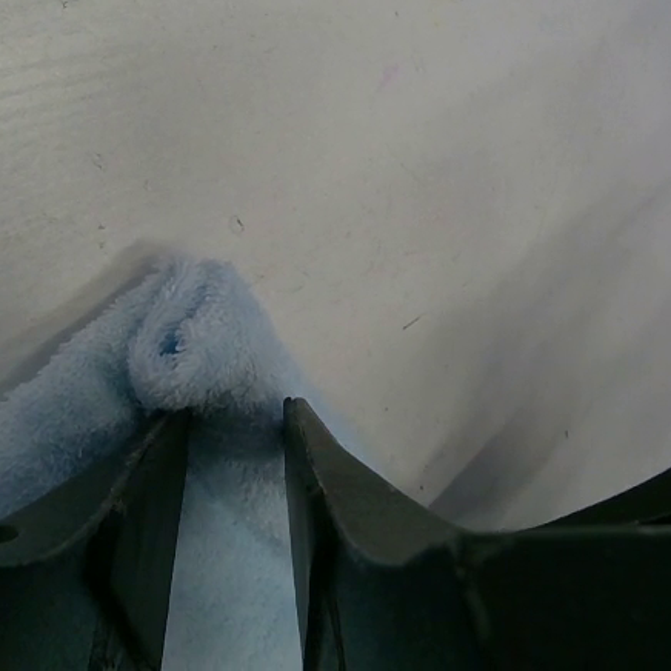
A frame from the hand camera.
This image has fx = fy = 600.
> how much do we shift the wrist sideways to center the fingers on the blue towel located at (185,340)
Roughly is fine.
11mm to the left
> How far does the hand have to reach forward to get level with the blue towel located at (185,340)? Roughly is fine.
7mm
